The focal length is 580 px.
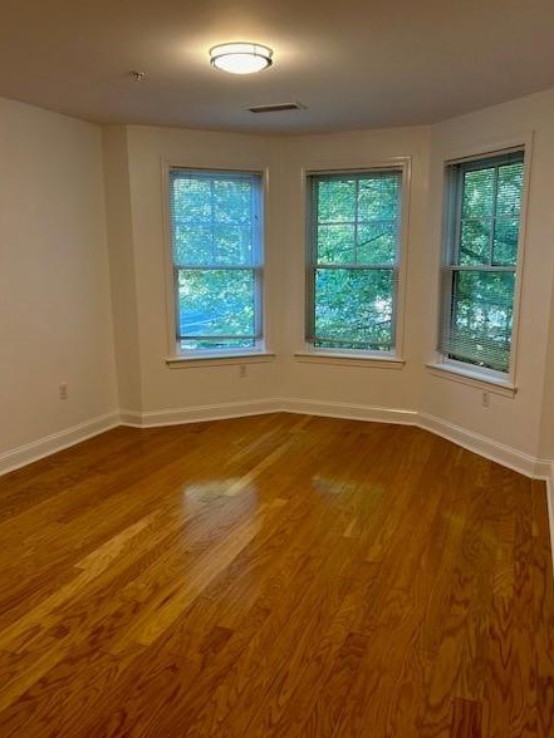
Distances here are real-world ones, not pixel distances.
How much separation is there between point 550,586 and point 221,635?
1.44 meters

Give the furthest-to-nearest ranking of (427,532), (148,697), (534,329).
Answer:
(534,329) > (427,532) > (148,697)

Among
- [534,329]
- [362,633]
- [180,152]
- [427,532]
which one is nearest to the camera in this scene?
[362,633]

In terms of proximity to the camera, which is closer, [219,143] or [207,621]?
[207,621]

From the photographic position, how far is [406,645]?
2155 millimetres

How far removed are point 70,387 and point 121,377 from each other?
1.77 feet

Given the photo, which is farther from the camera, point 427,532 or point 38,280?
point 38,280

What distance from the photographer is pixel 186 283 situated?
4799mm

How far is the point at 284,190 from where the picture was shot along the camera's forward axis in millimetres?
4897

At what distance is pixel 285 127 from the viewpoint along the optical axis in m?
4.43

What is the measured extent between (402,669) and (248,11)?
8.40 feet

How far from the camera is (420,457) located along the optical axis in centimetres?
411

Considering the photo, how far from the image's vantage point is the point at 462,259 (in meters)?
4.34

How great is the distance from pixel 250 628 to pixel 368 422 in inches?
114

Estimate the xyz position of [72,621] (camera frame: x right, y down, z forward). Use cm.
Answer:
(-81, 100, 226)

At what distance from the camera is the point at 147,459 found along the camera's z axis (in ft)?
13.3

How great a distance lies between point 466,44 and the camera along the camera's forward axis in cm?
269

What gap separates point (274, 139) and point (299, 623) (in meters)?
3.85

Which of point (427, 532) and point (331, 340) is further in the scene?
point (331, 340)

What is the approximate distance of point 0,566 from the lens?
2.67m

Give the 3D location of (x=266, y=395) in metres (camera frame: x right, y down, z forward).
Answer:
(-0.09, 0.25, 5.22)

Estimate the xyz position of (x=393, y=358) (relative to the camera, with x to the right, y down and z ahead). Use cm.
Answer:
(98, -9, 486)

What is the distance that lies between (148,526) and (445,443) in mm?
2382
